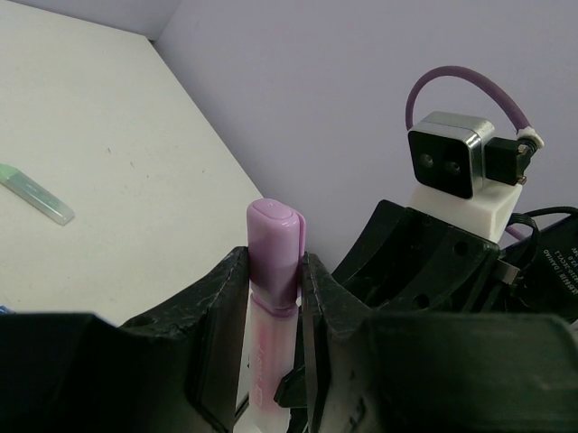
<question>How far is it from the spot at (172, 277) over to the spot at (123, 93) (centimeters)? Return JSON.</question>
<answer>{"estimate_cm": 36.3}</answer>
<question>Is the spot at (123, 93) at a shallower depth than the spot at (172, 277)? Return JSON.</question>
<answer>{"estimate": false}</answer>
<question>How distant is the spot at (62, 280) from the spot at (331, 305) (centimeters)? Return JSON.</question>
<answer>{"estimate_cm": 38.7}</answer>
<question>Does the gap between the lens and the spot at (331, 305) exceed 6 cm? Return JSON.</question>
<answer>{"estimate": true}</answer>
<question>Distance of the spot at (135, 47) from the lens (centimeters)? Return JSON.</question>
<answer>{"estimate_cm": 74.2}</answer>
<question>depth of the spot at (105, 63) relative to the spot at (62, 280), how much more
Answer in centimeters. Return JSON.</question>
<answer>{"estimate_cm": 25.9}</answer>
